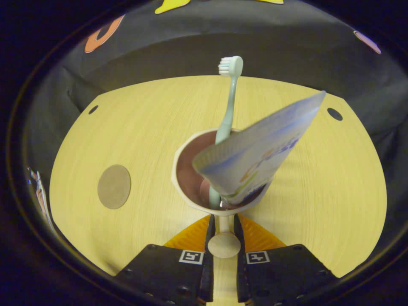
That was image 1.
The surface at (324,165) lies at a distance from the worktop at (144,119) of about 0.443 meters.
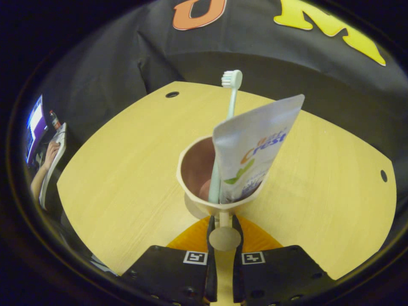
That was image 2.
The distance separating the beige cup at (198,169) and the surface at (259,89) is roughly 0.399 meters.
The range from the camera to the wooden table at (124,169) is 0.283 meters.
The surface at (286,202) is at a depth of 0.192 meters.
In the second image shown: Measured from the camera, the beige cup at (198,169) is 0.160 meters away.
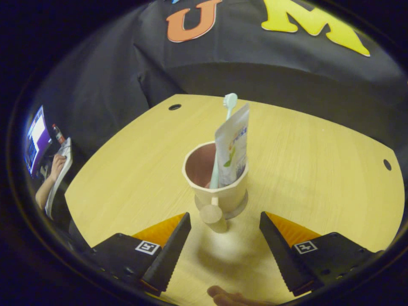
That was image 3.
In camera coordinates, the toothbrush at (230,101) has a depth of 0.135 meters.
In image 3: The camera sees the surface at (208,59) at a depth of 0.381 meters.
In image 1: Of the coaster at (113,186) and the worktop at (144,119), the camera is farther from the worktop.
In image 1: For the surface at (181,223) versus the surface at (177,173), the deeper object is the surface at (181,223).
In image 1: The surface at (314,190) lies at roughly 0.173 meters from the camera.
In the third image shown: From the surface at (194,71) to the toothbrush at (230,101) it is 0.450 meters.
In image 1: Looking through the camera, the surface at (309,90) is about 0.325 meters away.
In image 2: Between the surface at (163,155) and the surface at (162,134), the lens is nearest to the surface at (163,155).
